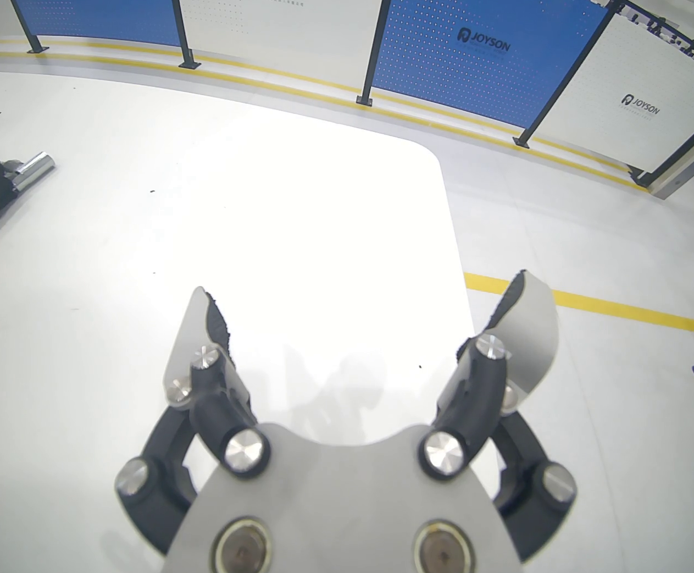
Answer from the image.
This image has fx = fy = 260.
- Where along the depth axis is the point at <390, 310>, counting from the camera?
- Somewhere near 25.4 cm.
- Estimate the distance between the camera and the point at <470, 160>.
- Approximately 194.1 cm.
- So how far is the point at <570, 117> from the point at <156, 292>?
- Roughly 304.3 cm in a straight line.
